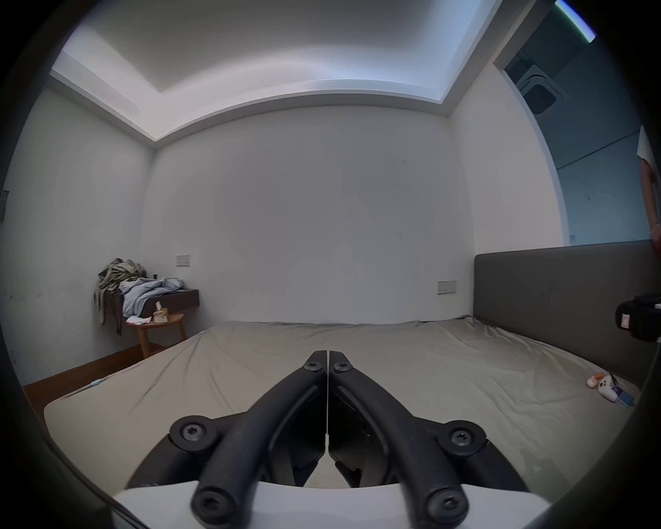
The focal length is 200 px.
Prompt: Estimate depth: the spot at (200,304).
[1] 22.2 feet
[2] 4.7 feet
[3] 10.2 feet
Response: 2

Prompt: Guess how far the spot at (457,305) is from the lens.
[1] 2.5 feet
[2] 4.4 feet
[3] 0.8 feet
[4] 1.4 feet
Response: 2

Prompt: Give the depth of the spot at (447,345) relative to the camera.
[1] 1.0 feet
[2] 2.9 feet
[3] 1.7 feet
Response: 2

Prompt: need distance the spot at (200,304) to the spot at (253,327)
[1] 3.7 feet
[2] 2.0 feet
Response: 2

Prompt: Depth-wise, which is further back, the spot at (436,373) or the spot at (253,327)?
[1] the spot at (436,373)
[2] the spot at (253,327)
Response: 2

